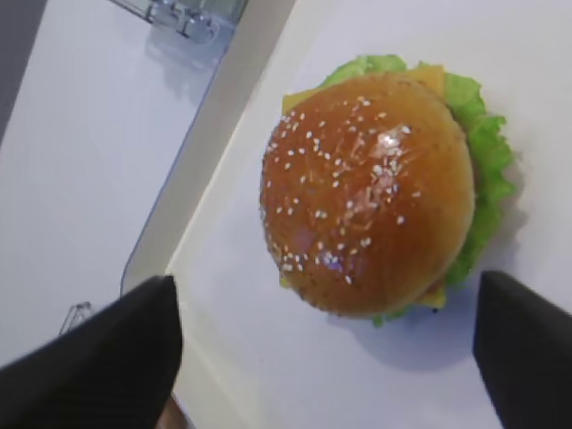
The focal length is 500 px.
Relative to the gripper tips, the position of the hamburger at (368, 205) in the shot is higher.
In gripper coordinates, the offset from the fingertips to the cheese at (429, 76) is 4.1 cm to the right, 4.8 cm up and 9.5 cm forward.
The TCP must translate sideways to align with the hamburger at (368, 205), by 1.4 cm to the right.
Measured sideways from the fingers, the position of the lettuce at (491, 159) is 6.6 cm to the right.
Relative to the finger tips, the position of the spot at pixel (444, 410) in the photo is lower.
